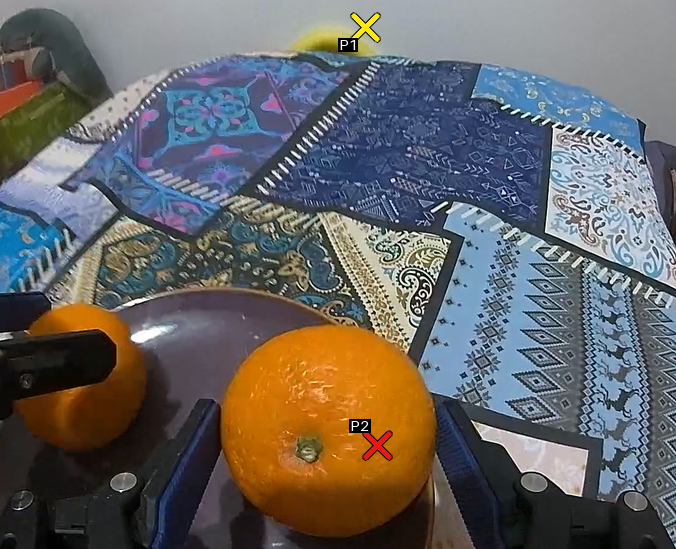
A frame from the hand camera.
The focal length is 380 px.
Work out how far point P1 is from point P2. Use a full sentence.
The straight-line distance between point P1 and point P2 is 1166 millimeters.
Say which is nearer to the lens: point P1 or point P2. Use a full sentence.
The nearer to the camera, of point P1 and point P2, is point P2.
